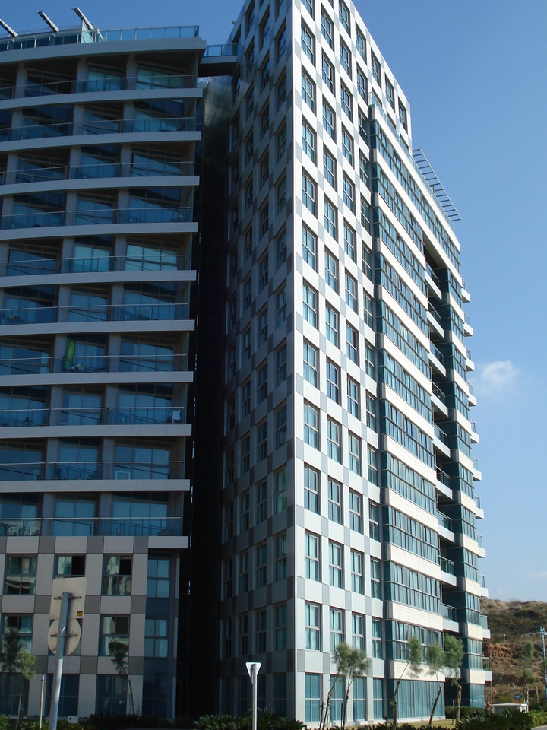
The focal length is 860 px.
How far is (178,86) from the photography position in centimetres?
6302

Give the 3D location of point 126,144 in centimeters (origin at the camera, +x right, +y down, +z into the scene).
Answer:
(-1071, -1603, 6182)

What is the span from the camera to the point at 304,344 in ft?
165

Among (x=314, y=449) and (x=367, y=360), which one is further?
(x=367, y=360)

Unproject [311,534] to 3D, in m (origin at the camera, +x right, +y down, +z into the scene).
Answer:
(2.13, 9.42, 47.84)

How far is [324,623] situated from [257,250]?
24654 mm

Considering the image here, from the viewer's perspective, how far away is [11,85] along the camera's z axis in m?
66.3

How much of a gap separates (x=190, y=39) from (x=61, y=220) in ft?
55.5

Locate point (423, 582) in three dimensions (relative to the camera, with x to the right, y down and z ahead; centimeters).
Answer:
(1101, 1591, 6350)

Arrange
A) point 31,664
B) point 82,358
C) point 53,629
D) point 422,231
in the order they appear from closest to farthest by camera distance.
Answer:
point 53,629 → point 31,664 → point 82,358 → point 422,231

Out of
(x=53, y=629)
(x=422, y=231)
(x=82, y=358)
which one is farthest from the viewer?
(x=422, y=231)

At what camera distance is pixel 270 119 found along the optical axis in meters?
57.9

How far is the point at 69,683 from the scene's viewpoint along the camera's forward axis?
162ft

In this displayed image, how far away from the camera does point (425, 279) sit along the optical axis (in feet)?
245

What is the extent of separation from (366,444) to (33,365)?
22923 mm

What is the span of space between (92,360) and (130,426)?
586 cm

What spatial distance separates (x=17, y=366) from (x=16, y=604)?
51.0 ft

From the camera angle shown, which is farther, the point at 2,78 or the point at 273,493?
the point at 2,78

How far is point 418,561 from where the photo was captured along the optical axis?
62.9 m

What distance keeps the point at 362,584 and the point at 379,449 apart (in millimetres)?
9697

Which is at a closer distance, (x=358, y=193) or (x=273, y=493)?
(x=273, y=493)

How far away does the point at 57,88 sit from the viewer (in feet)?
215

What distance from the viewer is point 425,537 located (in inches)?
2575
